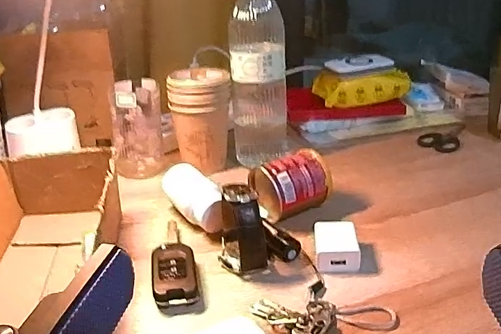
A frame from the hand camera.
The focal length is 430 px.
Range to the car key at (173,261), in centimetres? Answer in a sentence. Measured from the camera, the car key at (173,261) is 30.7 cm away.
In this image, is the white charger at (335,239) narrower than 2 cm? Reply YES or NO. NO.
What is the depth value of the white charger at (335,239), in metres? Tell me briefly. The white charger at (335,239) sits 0.338 m from the camera.
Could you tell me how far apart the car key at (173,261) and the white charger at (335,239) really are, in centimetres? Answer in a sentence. The distance separating the car key at (173,261) and the white charger at (335,239) is roughly 13.0 cm.
